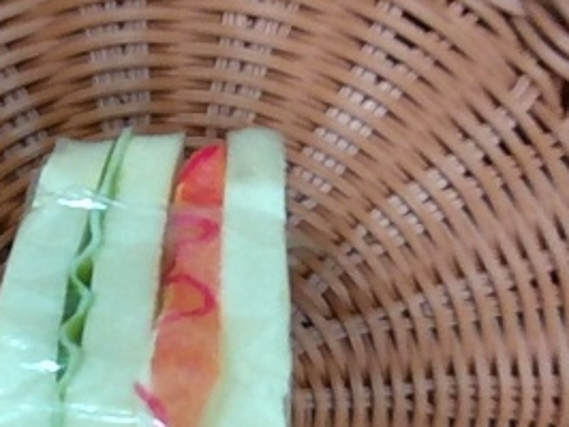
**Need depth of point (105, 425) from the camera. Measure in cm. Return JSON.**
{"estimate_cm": 11.8}

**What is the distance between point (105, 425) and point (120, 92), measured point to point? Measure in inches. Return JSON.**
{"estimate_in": 3.5}

